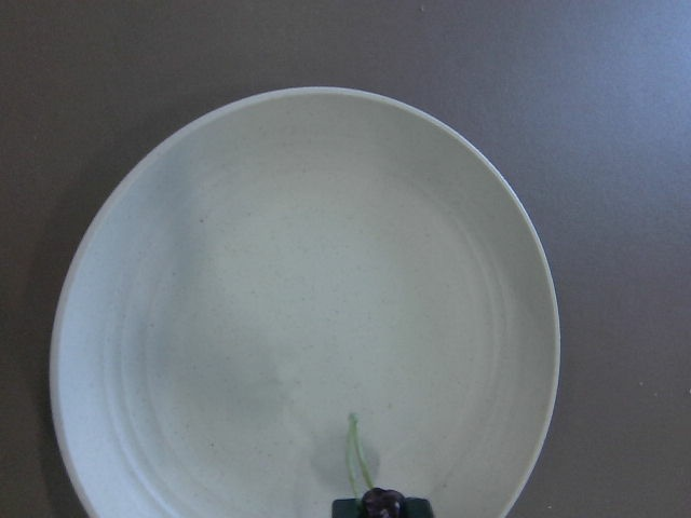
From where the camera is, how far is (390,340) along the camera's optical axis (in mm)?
225

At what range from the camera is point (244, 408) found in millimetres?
200

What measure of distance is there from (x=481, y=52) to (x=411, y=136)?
0.078m

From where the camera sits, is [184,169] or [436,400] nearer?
[184,169]

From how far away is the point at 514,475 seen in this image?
221 millimetres

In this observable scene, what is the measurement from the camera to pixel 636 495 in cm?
27.6

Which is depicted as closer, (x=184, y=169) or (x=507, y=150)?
(x=184, y=169)

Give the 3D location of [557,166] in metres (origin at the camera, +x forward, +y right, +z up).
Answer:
(0.268, 0.113, 0.051)

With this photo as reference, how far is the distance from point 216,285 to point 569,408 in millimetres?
192

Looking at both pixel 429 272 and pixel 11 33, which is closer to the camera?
pixel 11 33

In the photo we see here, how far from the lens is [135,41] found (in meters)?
0.195

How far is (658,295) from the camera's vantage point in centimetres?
29.0

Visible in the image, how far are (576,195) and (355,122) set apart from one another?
0.139 metres

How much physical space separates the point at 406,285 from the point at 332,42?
0.373 ft

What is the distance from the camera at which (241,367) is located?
201 mm

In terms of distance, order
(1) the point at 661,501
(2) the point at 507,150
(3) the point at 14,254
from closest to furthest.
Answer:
(3) the point at 14,254
(2) the point at 507,150
(1) the point at 661,501

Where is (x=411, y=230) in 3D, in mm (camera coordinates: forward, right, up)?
(228, 30, 14)

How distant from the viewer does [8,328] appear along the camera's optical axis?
0.176 m

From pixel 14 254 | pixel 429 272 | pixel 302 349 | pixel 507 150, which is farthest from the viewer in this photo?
pixel 507 150

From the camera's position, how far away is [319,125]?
201 millimetres

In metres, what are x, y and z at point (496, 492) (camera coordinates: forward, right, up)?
(0.218, 0.065, -0.100)

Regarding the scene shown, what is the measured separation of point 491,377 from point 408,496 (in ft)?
0.213

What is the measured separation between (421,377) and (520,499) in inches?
3.41
